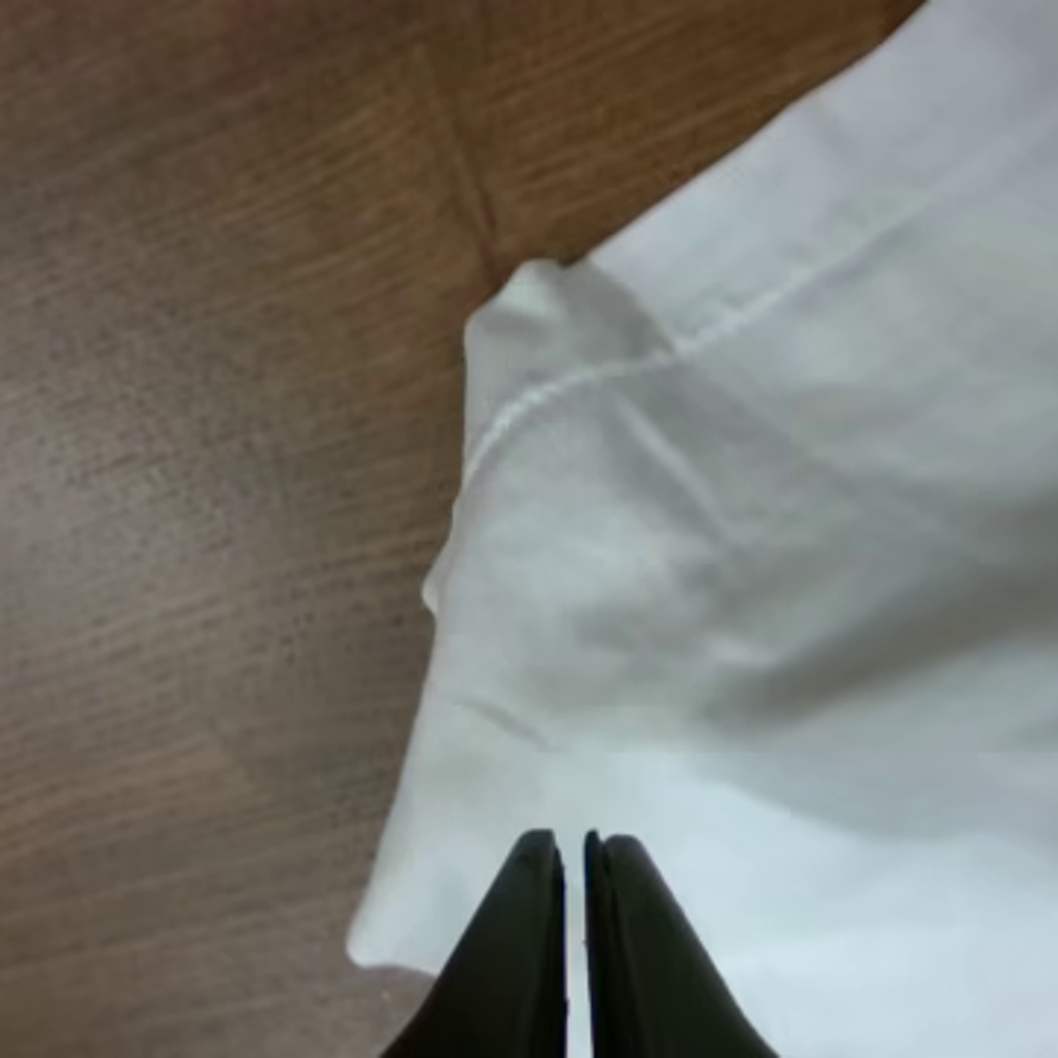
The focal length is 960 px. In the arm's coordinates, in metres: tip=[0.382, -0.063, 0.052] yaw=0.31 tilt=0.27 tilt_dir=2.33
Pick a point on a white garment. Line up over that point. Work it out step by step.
White garment: at (985, 589)
Going straight down, the gripper lands at: (641, 673)
Error right in the picture ≈ 0.053 m
Error up in the picture ≈ 0.015 m
Picture right, in the arm's axes = (cos(yaw), sin(yaw)) = (cos(0.31), sin(0.31)) = (0.952, 0.305)
Picture up, in the arm's axes = (-sin(yaw), cos(yaw)) = (-0.305, 0.952)
Move = error right · picture right + error up · picture up = 0.053 · (0.952, 0.305) + 0.015 · (-0.305, 0.952) = (0.046, 0.030) m
New position = tip + move = (0.382, -0.063) + (0.046, 0.030) = (0.428, -0.033) m
Distance to move = √(0.046² + 0.030²) = 0.055 m
Lined up before moving (within 0.02 m)? 0.055 ≥ 0.02, so no
